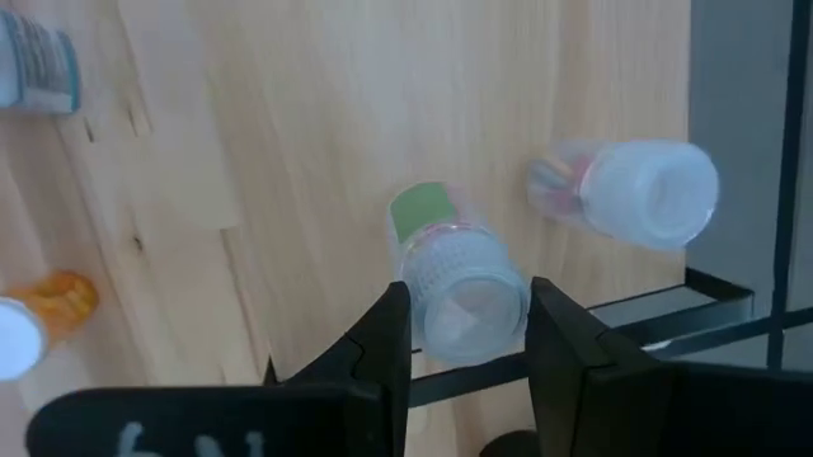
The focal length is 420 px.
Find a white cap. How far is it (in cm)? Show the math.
Location: (23, 338)
Opposite edges: (23, 305), (23, 373)
Size in the image = 373 - 305 = 68 px
Actual size: about 3.7 cm
Distance from the camera = focal length * actual size / size in the image = 420 * 3.7 / 68 = 22.9 cm
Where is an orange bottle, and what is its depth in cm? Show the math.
Location: (46, 309)
Opposite edges: (11, 290), (56, 343)
Size in the image = sqrt((56 - 11)^2 + (343 - 290)^2) = 70 px
Actual size: about 4.1 cm
Distance from the camera = focal length * actual size / size in the image = 420 * 4.1 / 70 = 24.6 cm
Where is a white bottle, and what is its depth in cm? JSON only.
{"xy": [38, 56], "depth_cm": 21.6}
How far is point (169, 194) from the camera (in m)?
0.280
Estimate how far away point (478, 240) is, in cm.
11.4
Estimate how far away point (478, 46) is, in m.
0.156
